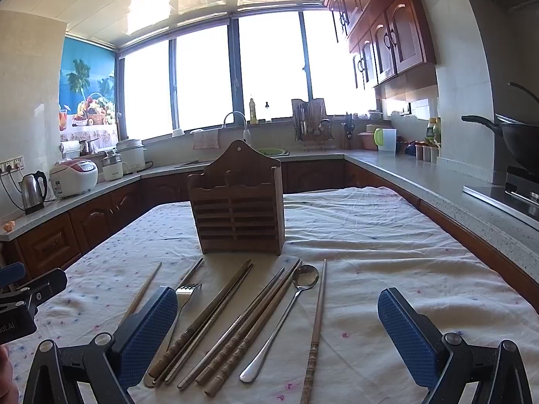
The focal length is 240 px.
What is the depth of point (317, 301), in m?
0.263
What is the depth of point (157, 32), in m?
1.687
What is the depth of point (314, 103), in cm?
162.3
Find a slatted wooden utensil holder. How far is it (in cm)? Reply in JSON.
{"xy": [236, 196], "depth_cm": 36.0}
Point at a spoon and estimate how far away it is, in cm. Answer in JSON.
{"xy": [305, 277], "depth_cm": 31.3}
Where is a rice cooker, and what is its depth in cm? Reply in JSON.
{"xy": [74, 174], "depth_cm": 96.3}
